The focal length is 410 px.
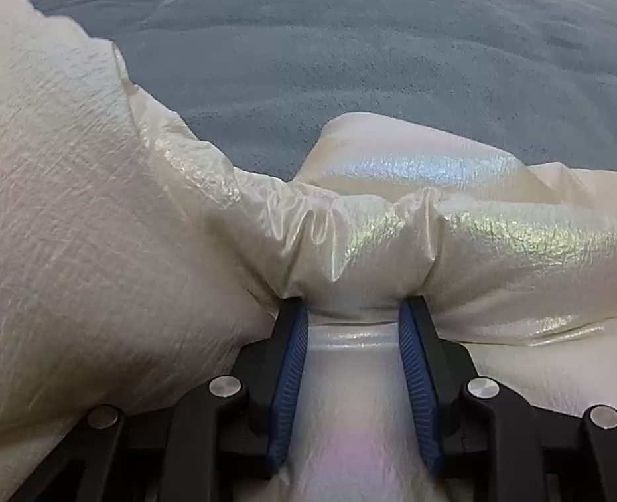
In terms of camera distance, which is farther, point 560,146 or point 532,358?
point 560,146

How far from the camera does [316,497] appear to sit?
7.7 centimetres

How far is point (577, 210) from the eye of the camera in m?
0.10

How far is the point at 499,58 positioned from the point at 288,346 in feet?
0.97

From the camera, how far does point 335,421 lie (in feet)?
0.30

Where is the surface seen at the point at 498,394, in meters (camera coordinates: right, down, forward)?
(0.037, 0.030, 0.072)

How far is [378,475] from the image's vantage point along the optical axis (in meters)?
0.08

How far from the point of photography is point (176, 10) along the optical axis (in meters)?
0.39

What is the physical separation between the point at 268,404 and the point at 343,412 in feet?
0.09

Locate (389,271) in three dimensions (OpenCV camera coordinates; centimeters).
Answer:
(2.1, 0.5, 10.5)

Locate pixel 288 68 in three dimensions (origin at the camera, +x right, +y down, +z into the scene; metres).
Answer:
(-0.017, -0.131, 0.273)

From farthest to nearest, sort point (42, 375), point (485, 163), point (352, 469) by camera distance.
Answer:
1. point (485, 163)
2. point (352, 469)
3. point (42, 375)

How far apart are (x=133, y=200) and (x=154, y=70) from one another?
0.885 ft

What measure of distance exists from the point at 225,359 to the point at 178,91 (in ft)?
0.77

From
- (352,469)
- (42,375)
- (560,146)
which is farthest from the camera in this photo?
(560,146)

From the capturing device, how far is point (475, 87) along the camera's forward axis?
24.6cm

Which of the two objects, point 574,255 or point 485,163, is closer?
point 574,255

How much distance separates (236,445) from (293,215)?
0.06 meters

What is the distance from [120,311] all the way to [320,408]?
2.07 inches

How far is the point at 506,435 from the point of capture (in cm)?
6.2

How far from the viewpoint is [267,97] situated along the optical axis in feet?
0.83

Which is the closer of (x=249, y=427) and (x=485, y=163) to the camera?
(x=249, y=427)

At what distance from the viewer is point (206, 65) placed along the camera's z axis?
289 millimetres
